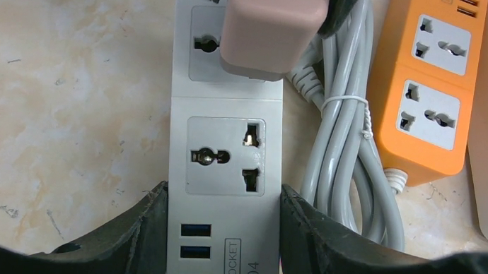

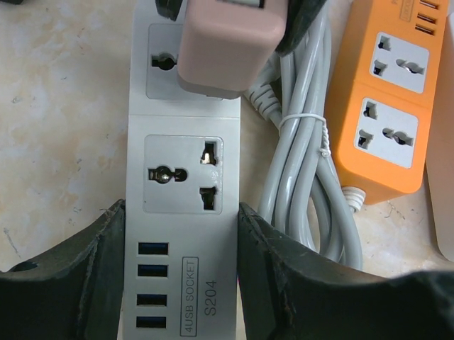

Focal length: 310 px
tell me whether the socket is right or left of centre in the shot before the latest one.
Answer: Right
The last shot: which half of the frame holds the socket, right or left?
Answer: Right
